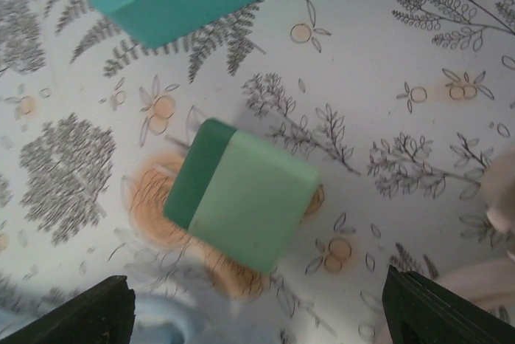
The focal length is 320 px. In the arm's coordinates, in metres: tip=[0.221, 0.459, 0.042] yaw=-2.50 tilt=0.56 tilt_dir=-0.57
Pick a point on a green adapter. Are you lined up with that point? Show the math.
Green adapter: at (244, 186)
Going straight down, the gripper lands at: (283, 270)
Error right in the image ≈ -0.007 m
Error up in the image ≈ 0.033 m
Image right, in the arm's axes = (cos(yaw), sin(yaw)) = (cos(-2.50), sin(-2.50)) = (-0.801, -0.598)
Image up, in the arm's axes = (-sin(yaw), cos(yaw)) = (0.598, -0.801)
Move = error right × image right + error up × image up = -0.007 × (-0.801, -0.598) + 0.033 × (0.598, -0.801) = (0.025, -0.022) m
New position = tip + move = (0.221, 0.459) + (0.025, -0.022) = (0.246, 0.437) m
Length of the move = √(0.025² + (-0.022)²) = 0.033 m
Lined up (within 0.02 m)? 0.033 ≥ 0.02, so no
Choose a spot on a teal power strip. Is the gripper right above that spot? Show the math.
Teal power strip: at (158, 21)
Going straight down, the gripper lands at: (283, 270)
Error right in the image ≈ -0.046 m
Error up in the image ≈ 0.101 m
Image right, in the arm's axes = (cos(yaw), sin(yaw)) = (cos(-2.50), sin(-2.50)) = (-0.801, -0.598)
Image up, in the arm's axes = (-sin(yaw), cos(yaw)) = (0.598, -0.801)
Move = error right × image right + error up × image up = -0.046 × (-0.801, -0.598) + 0.101 × (0.598, -0.801) = (0.097, -0.053) m
New position = tip + move = (0.221, 0.459) + (0.097, -0.053) = (0.318, 0.406) m
Length of the move = √(0.097² + (-0.053)²) = 0.111 m
Lined up (within 0.02 m)? 0.111 ≥ 0.02, so no
